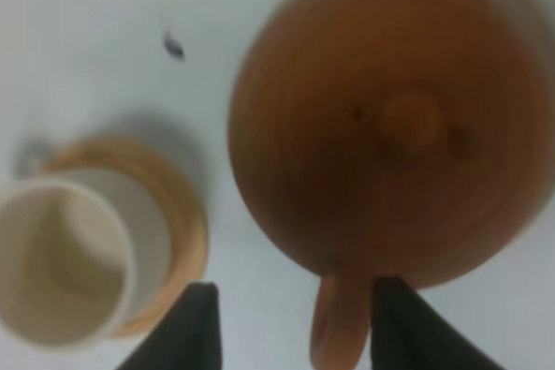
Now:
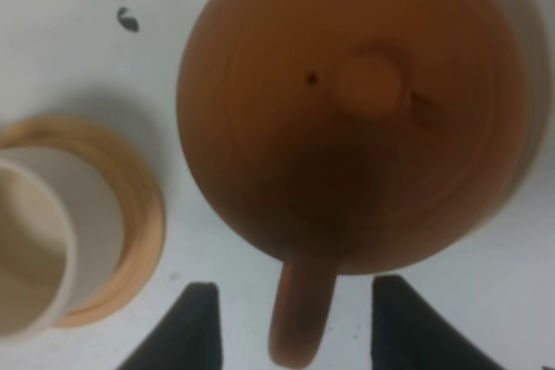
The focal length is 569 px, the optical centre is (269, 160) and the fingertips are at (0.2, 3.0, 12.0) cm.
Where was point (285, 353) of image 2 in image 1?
[327, 362]
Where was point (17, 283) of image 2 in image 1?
[74, 297]
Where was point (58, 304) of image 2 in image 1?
[118, 317]
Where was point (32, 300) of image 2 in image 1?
[91, 313]
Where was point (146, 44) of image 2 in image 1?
[191, 70]
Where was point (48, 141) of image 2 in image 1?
[102, 163]
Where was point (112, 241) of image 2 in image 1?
[162, 257]
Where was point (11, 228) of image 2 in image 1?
[68, 244]
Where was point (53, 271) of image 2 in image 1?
[110, 285]
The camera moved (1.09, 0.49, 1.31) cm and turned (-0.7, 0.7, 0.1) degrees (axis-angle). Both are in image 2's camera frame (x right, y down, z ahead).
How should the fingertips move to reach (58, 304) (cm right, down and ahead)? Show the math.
Same point in image 1: (118, 317)
Lens distortion: small
Without the rotation = (118, 317) rotated by (0.7, -0.7, -0.1) degrees = (111, 310)
Parallax in x = 111 - 58 = 53 px
Pixels from centre = 111 - 269 = -158 px
Depth = (focal length × move right - pixels from centre × move ahead) / parallax = (569 × 1.09 - (-158) × 1.31) / 53 = (620.21 - (-206.98)) / 53 = 827.19 / 53 = 15.6 cm
Right of the camera = (x - centre x) × depth / focal length = (58 - 269) × 15.6 / 569 = -5.8 cm
Down from the camera = (y - centre y) × depth / focal length = (304 - 160) × 15.6 / 569 = 3.9 cm
Offset = (right, down, depth) - fingertips = (-5.8, 3.9, 15.6) - (0.2, 3.0, 12.0) = (-6.0, 0.9, 3.6) cm
Between the fingers? no
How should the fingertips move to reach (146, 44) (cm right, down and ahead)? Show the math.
Same point in image 1: (191, 70)
Lens distortion: small
Without the rotation = (191, 70) rotated by (0.7, -0.7, -0.1) degrees = (184, 63)
Parallax in x = 184 - 146 = 38 px
Pixels from centre = 184 - 269 = -85 px
Depth = (focal length × move right - pixels from centre × move ahead) / parallax = (569 × 1.09 - (-85) × 1.31) / 38 = (620.21 - (-111.35)) / 38 = 731.56 / 38 = 19.3 cm
Right of the camera = (x - centre x) × depth / focal length = (146 - 269) × 19.3 / 569 = -4.2 cm
Down from the camera = (y - centre y) × depth / focal length = (44 - 160) × 19.3 / 569 = -3.9 cm
Offset = (right, down, depth) - fingertips = (-4.2, -3.9, 19.3) - (0.2, 3.0, 12.0) = (-4.4, -6.9, 7.3) cm
Between the fingers? no
